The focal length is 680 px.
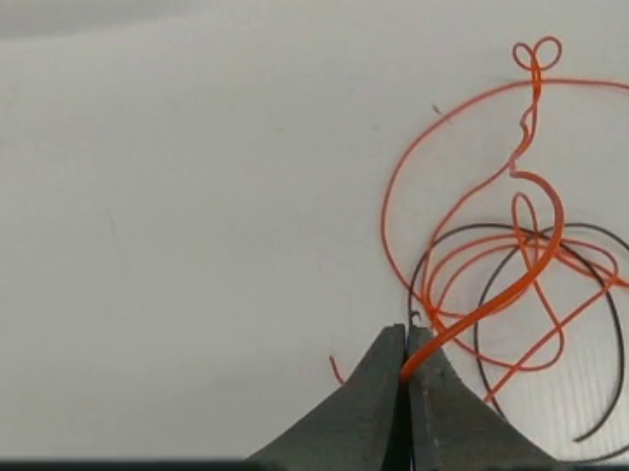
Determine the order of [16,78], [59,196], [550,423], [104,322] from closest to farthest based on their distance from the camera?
[550,423] → [104,322] → [59,196] → [16,78]

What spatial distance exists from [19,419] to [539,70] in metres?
0.326

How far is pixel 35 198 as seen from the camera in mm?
403

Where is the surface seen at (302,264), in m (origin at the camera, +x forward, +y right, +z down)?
(0.353, -0.005, 0.015)

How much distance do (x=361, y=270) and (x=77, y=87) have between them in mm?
202

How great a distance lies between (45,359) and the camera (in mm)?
376

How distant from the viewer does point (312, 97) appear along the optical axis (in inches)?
14.80

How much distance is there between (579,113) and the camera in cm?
33.6

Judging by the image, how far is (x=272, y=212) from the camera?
0.364 meters

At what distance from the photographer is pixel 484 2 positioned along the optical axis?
0.365 m

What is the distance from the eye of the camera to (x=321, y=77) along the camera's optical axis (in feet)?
1.239

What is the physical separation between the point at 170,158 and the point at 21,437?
0.164 m

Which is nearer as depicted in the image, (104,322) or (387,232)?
(387,232)

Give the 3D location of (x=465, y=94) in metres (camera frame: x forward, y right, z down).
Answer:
(0.354, 0.080, -0.074)

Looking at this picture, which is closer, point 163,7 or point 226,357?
point 226,357

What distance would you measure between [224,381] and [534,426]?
154mm

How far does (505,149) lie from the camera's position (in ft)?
1.118

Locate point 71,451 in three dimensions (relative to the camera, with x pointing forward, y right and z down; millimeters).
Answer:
(359, -121, 109)

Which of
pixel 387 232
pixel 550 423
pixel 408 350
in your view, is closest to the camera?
pixel 408 350

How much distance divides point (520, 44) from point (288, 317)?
0.189 meters

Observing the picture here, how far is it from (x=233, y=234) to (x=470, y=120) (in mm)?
138

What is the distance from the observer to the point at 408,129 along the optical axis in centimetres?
35.7

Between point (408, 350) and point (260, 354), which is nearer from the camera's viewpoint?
point (408, 350)
